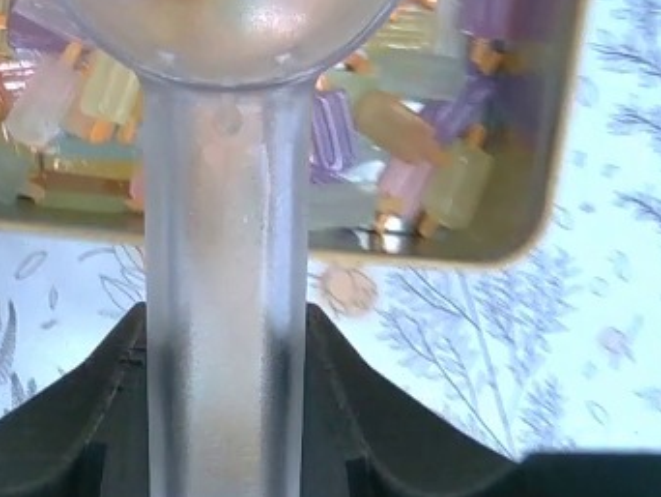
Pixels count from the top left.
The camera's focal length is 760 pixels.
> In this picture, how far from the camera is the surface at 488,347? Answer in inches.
11.4 in
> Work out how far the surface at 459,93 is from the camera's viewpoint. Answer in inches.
9.9 in
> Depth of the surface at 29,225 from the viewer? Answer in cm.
20.1 cm
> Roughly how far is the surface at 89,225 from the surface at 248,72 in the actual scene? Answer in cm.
13.1 cm
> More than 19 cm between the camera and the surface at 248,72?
No
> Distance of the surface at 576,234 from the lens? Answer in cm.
28.9 cm
